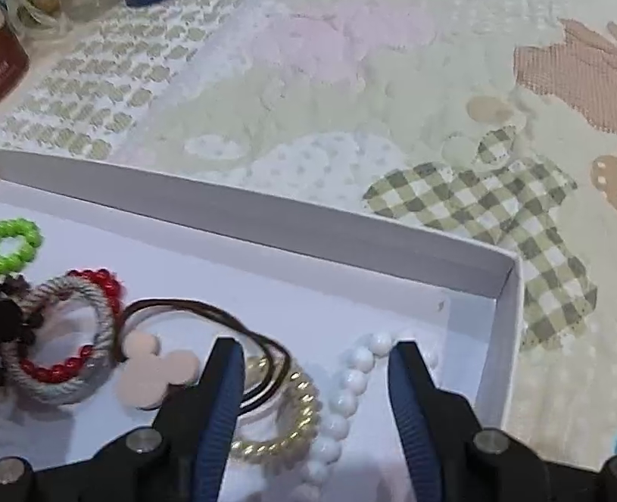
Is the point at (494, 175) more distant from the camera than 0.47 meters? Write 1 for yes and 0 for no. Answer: 0
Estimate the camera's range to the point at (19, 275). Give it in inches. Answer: 8.4 inches.
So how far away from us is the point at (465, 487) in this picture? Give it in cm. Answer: 7.2 centimeters.
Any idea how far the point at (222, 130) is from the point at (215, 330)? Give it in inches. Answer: 4.9 inches.
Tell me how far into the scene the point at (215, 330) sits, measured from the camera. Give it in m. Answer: 0.191 meters.
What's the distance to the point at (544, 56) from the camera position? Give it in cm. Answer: 25.5 centimeters.
